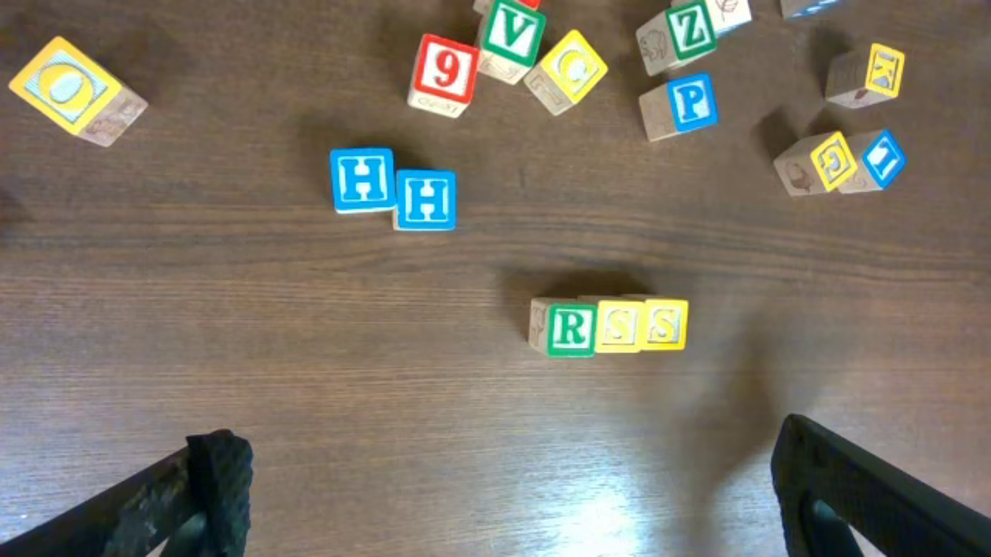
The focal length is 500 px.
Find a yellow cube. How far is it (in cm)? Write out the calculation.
Pixel: (64, 82)
Edge pixels: (57, 122), (99, 67)
Apparent size = √((99 - 57)² + (122 - 67)²) = 69 px
Real size ≈ 3.0 cm
Distance from the camera = focal length × real size / apparent size = 500 × 3.0 / 69 = 21.7 cm
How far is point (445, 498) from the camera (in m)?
0.307
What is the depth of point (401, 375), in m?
0.295
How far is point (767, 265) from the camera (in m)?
0.361
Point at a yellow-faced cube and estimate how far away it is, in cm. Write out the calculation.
Pixel: (661, 334)
Edge pixels: (658, 297), (658, 350)
Apparent size = 350 - 297 = 53 px
Real size ≈ 3.2 cm
Distance from the camera = focal length × real size / apparent size = 500 × 3.2 / 53 = 30.2 cm
